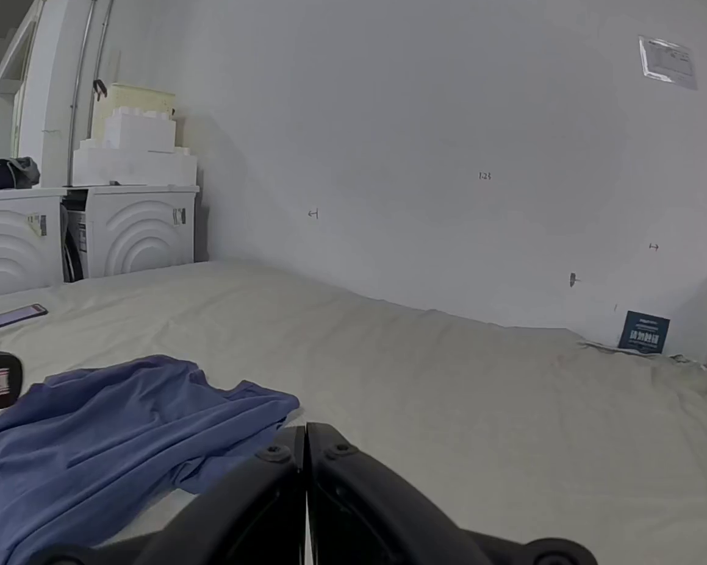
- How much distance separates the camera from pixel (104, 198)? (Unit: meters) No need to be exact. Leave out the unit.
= 1.05
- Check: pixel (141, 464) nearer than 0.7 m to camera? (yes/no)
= yes
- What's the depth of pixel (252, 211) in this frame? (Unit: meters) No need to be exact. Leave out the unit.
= 1.51
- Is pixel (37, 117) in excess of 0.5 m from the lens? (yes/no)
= yes
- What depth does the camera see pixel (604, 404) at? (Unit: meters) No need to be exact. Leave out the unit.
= 0.56
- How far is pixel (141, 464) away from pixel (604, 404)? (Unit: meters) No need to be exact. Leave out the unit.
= 0.79
